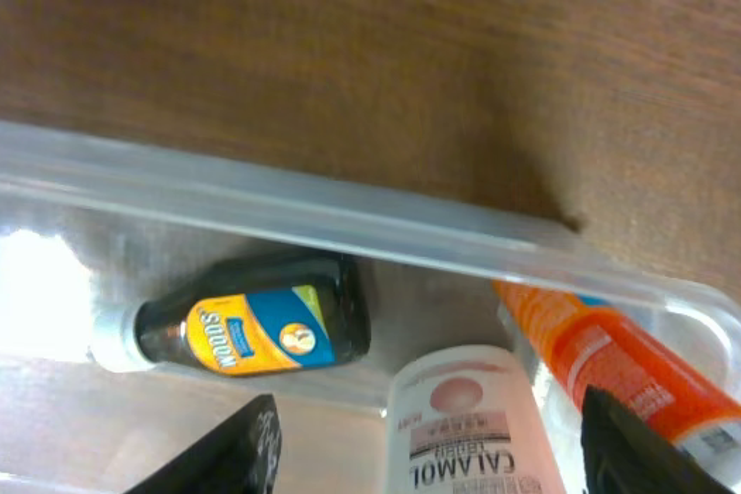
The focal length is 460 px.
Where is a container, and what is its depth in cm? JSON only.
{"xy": [103, 218], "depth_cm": 20.3}
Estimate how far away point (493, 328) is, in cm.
21.6
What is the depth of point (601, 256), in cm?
20.4
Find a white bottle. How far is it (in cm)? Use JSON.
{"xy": [470, 459], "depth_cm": 15.2}
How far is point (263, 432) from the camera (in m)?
0.085
